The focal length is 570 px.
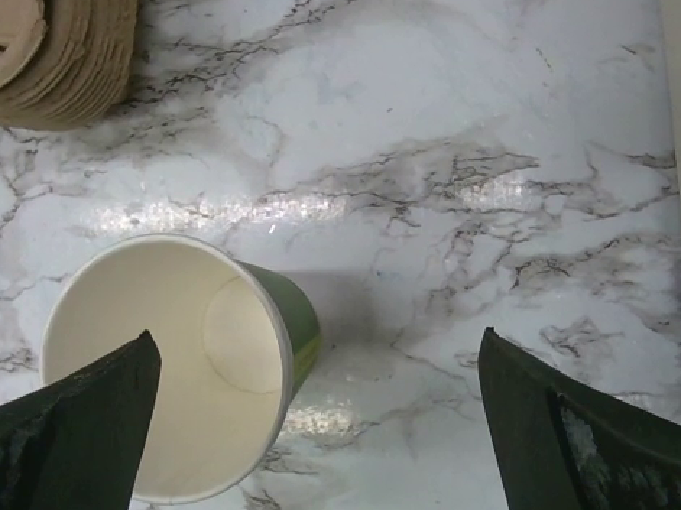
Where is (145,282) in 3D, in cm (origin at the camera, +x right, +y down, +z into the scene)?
(-7.5, 1.1, 21.9)

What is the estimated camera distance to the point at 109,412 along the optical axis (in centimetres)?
11.6

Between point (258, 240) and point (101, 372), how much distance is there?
17.8cm

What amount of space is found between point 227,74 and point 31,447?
0.243m

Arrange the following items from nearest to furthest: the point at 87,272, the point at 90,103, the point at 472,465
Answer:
1. the point at 87,272
2. the point at 90,103
3. the point at 472,465

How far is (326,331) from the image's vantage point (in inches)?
11.22

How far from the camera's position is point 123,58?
25.7cm

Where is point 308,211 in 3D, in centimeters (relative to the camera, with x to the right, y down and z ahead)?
(-1.6, -2.2, 28.7)

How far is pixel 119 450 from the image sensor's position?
121 mm

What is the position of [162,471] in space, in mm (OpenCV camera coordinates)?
(-61, 75, 192)

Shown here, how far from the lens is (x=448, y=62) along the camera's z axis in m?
0.277

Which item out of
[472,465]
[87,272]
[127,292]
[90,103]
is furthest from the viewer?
[472,465]

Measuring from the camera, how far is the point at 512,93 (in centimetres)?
27.1

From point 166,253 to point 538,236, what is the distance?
6.66 inches

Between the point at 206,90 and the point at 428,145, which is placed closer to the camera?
the point at 428,145

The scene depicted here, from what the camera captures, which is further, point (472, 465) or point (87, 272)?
point (472, 465)

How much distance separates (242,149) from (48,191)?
114mm

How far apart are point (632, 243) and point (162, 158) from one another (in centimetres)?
23.7

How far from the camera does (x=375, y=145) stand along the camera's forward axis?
28.2 cm

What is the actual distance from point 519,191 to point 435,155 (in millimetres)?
43

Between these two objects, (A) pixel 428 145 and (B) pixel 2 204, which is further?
(B) pixel 2 204

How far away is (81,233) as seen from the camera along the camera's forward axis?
0.309 m

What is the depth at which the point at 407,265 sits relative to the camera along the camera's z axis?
0.278 metres
